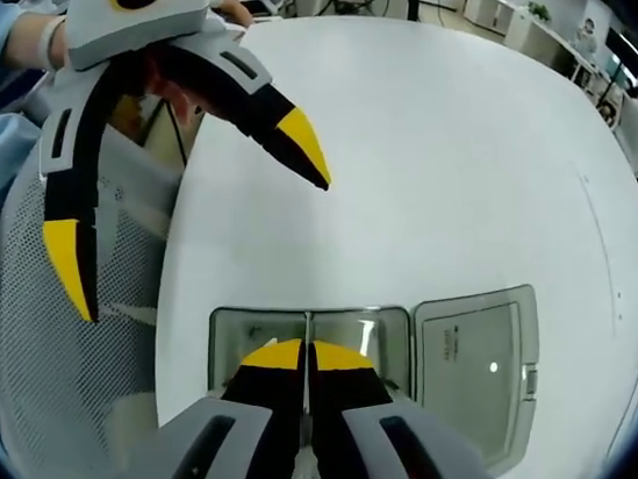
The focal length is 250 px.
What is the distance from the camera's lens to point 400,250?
0.614 feet

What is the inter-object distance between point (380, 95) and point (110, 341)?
0.40m

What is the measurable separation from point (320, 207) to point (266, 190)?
0.05 meters

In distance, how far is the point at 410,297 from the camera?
173 millimetres

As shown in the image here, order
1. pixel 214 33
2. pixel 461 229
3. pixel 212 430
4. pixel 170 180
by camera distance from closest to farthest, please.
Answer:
pixel 212 430 < pixel 214 33 < pixel 461 229 < pixel 170 180

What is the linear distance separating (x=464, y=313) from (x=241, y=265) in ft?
0.56

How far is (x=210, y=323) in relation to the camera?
17.0 centimetres

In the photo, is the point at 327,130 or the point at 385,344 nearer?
the point at 385,344

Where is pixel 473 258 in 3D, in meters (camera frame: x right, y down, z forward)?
(0.132, 0.017, 0.180)

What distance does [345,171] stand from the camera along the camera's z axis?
0.22 meters

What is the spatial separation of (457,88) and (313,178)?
0.31 meters

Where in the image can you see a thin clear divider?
(307, 329)

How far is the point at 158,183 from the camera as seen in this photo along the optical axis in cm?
20.5

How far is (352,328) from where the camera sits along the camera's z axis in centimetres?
16.8

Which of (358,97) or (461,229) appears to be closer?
(461,229)

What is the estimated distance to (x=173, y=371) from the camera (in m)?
0.16

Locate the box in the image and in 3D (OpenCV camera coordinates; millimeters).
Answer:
(382, 336), at (45, 68, 159)

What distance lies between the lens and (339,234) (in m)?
0.20

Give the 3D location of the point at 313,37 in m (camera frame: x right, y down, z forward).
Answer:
(-0.006, -0.369, 0.340)
